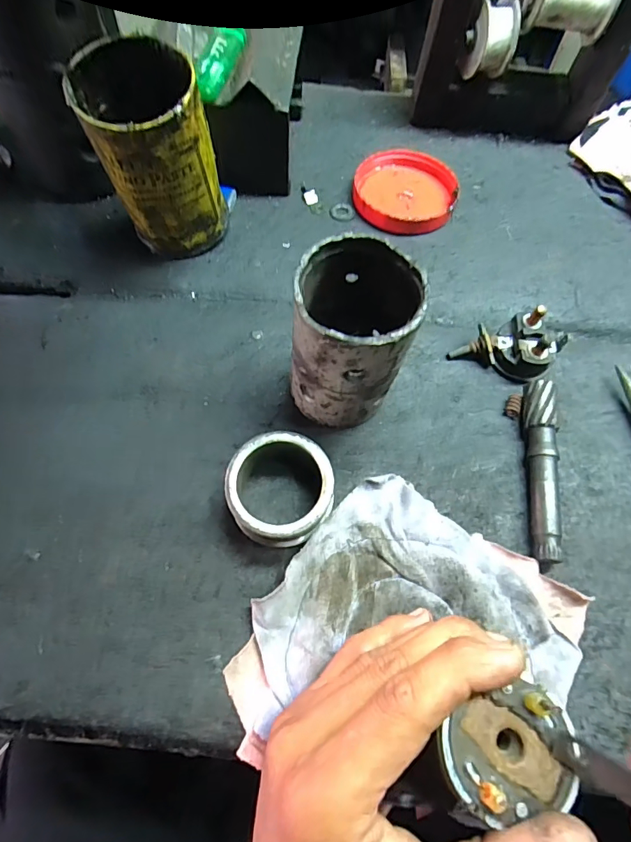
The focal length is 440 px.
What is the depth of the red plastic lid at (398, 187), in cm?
38.8
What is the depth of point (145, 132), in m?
0.276
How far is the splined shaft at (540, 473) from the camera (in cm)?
28.4
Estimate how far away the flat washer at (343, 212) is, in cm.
38.2
